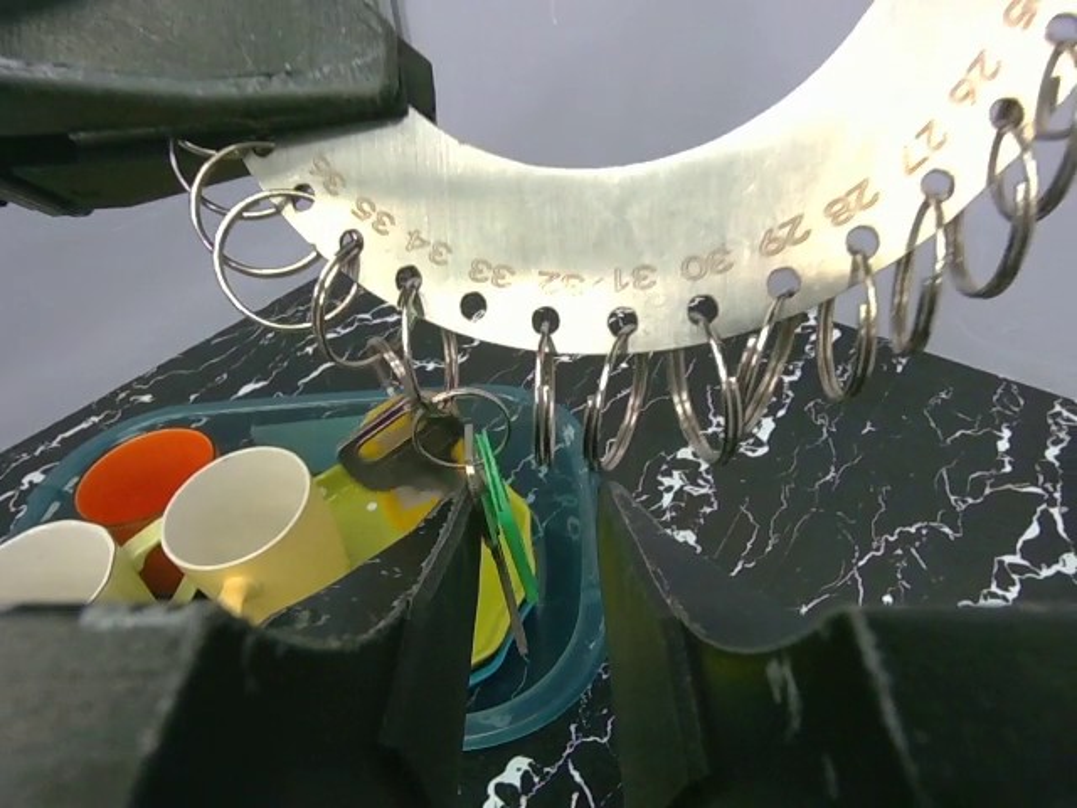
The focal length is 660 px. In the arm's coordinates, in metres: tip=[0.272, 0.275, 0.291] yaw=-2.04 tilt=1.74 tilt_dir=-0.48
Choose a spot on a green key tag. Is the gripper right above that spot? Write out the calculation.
Green key tag: at (492, 497)
Going straight down, the gripper lands at: (537, 497)
Offset right in the image: about -0.008 m
Offset up in the image: about -0.012 m
Image right, in the arm's axes = (cos(yaw), sin(yaw)) = (cos(-2.04), sin(-2.04)) = (-0.452, -0.892)
Image up, in the arm's axes = (-sin(yaw), cos(yaw)) = (0.892, -0.452)
Move = offset right * image right + offset up * image up = -0.008 * (-0.452, -0.892) + (-0.012) * (0.892, -0.452) = (-0.007, 0.013) m
Goal = tip + move = (0.272, 0.275) + (-0.007, 0.013) = (0.265, 0.288) m
Length of the move = sqrt((-0.007)^2 + 0.013^2) = 0.015 m
Lined up (within 0.02 m)? 0.015 < 0.02, so yes
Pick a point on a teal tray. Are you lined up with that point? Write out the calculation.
Teal tray: at (562, 669)
Going straight down, the gripper lands at: (537, 497)
Offset right in the image: about -0.004 m
Offset up in the image: about 0.061 m (as if seen from straight overhead; perspective puts the point's pixel below the landing spot)
Image right, in the arm's axes = (cos(yaw), sin(yaw)) = (cos(-2.04), sin(-2.04)) = (-0.452, -0.892)
Image up, in the arm's axes = (-sin(yaw), cos(yaw)) = (0.892, -0.452)
Move = offset right * image right + offset up * image up = -0.004 * (-0.452, -0.892) + 0.061 * (0.892, -0.452) = (0.056, -0.024) m
Goal = tip + move = (0.272, 0.275) + (0.056, -0.024) = (0.328, 0.251) m
Length of the move = sqrt(0.056^2 + (-0.024)^2) = 0.061 m
Lined up (within 0.02 m)? 0.061 >= 0.02, so no
